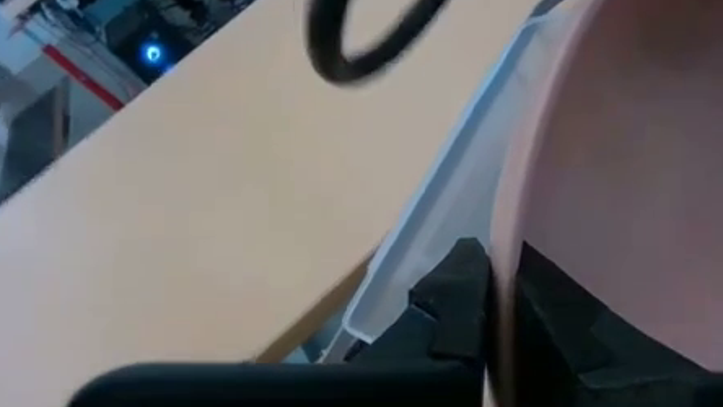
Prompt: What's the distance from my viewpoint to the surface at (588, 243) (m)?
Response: 0.112m from the camera.

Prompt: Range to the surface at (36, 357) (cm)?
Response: I'd say 62.1cm.

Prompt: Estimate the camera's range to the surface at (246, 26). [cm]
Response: The camera is 92.8cm from the surface at (246, 26).

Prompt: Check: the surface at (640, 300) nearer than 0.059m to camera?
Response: no

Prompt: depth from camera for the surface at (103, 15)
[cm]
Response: It's 263.9cm away.

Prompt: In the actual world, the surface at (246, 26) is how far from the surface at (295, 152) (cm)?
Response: Around 42.7cm.

